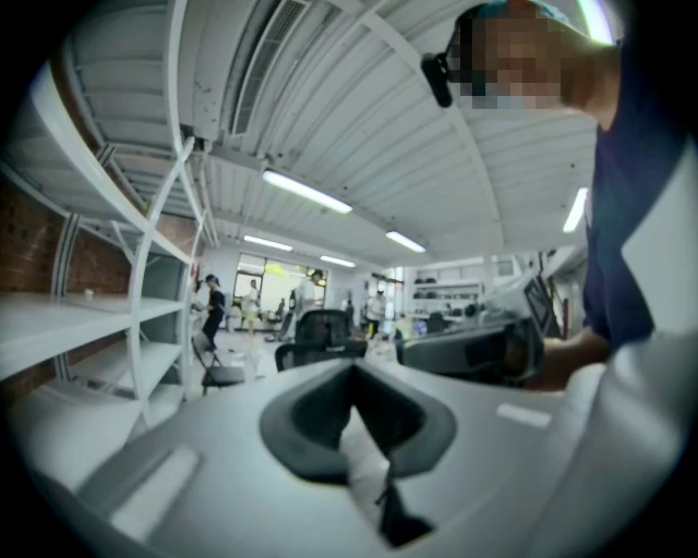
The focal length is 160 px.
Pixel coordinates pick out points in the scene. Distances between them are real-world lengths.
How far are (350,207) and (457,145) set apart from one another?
1.507 m

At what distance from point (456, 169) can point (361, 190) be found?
1.336m

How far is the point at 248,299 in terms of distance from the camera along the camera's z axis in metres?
3.658

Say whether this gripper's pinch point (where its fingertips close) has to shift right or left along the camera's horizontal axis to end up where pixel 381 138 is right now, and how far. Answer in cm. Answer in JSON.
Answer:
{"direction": "right", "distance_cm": 31.9}

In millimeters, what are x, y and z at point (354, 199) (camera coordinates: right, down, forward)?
(80, -1307, 2546)

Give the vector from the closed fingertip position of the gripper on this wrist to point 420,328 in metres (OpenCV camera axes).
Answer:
(0.499, 0.304, 0.997)

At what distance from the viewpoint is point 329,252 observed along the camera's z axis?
4.423 meters

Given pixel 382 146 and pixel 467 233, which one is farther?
pixel 467 233

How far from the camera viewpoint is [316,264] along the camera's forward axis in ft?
14.678

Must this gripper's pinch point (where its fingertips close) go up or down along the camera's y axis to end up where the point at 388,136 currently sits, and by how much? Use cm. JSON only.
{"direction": "up", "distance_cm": 153.6}

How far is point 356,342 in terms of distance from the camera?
82.0cm

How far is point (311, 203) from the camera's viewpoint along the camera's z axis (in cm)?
270.9

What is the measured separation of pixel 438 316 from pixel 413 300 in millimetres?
759

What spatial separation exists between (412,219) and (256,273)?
4.145 m

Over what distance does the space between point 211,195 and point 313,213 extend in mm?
2038

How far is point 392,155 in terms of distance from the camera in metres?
1.601

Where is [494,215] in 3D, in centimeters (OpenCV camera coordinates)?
(226.0, -100.4, 198.5)

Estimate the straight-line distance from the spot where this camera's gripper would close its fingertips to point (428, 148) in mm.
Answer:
2147

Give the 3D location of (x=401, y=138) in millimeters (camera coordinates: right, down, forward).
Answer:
(540, -1470, 1366)

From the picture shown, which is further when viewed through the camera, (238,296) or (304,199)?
(238,296)

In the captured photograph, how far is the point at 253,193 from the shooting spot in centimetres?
237.9

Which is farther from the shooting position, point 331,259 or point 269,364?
point 331,259

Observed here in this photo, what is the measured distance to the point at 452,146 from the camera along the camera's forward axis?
1.305 meters

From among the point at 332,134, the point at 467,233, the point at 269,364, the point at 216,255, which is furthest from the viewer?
the point at 216,255

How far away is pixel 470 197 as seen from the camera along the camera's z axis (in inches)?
79.29

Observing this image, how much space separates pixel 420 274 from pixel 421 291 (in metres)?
0.497

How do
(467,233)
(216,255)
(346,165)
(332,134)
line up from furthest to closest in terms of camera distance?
(216,255), (467,233), (346,165), (332,134)
